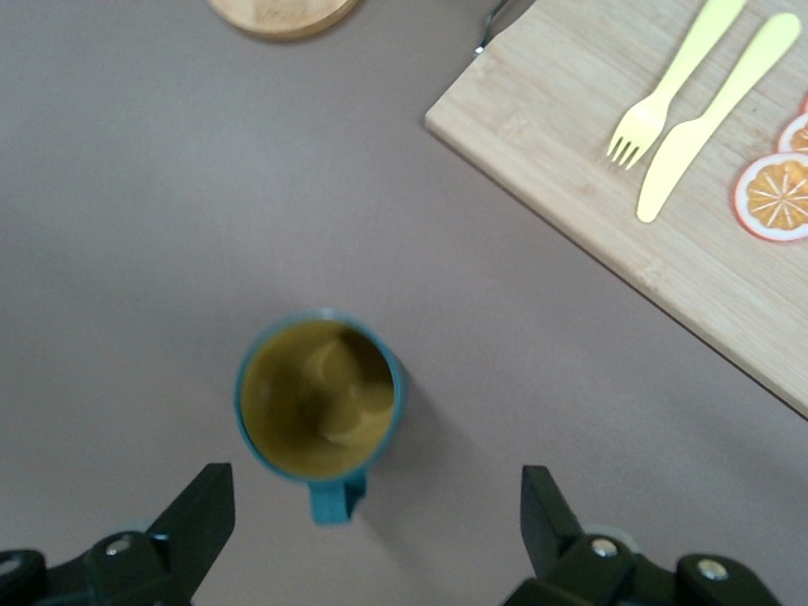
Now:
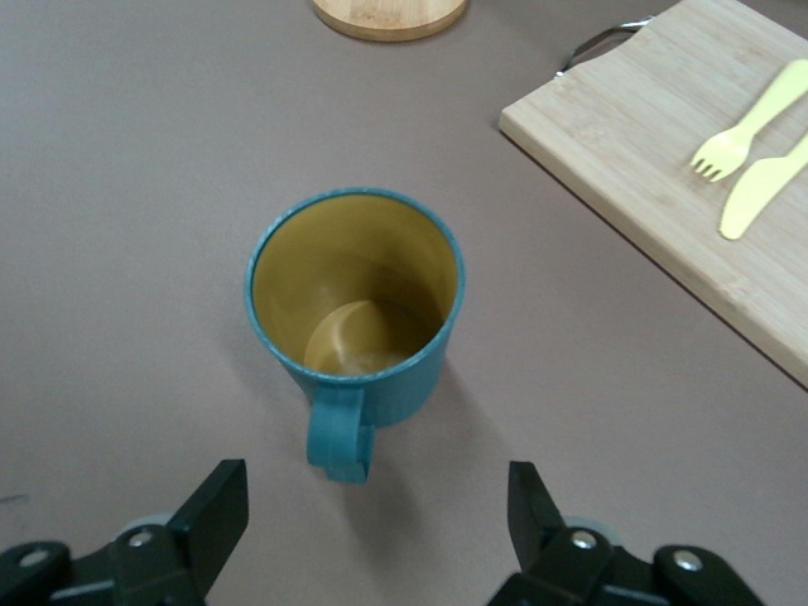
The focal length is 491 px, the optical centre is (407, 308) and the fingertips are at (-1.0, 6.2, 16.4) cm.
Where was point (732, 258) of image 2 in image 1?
[648, 241]
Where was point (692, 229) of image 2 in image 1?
[612, 217]
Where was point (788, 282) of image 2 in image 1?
[696, 255]
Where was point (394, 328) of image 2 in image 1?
[364, 361]
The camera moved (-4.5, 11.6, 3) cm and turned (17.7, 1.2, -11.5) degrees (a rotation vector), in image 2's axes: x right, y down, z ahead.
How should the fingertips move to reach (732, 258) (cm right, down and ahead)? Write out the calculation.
In image 1: (648, 241)
Lens distortion: small
Corrected for the turn = (648, 241) rotated by (-17.7, -1.2, 11.5) degrees = (633, 442)
Parallax in y = 442 − 258 = 184 px
Pixels from centre = 442 − 308 = 134 px
Depth = (focal length × move down − pixels from centre × move ahead) / parallax = (491 × 11.6 − 134 × 3) / 184 = (5695.6 − 402) / 184 = 5293.6 / 184 = 28.8 cm
Right of the camera ≈ 19.3 cm
Down from the camera ≈ -3.0 cm
From the fingertips = (right, down, depth) − fingertips = (19.3, -3.0, 28.8) − (-1.0, 6.2, 16.4) = (20.3, -9.2, 12.4) cm
Between the fingers? no
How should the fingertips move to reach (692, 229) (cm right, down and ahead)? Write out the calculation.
In image 1: (612, 217)
Lens distortion: small
Corrected for the turn = (612, 217) rotated by (-17.7, -1.2, 11.5) degrees = (599, 411)
Parallax in y = 411 − 229 = 182 px
Pixels from centre = 411 − 308 = 103 px
Depth = (focal length × move down − pixels from centre × move ahead) / parallax = (491 × 11.6 − 103 × 3) / 182 = (5695.6 − 309) / 182 = 5386.6 / 182 = 29.6 cm
Right of the camera = (x − centre x) × depth / focal length = (692 − 407) × 29.6 / 491 = 17.2 cm
Down from the camera = (y − centre y) × depth / focal length = (229 − 308) × 29.6 / 491 = -4.8 cm
From the fingertips = (right, down, depth) − fingertips = (17.2, -4.8, 29.6) − (-1.0, 6.2, 16.4) = (18.2, -11.0, 13.2) cm
Between the fingers? no
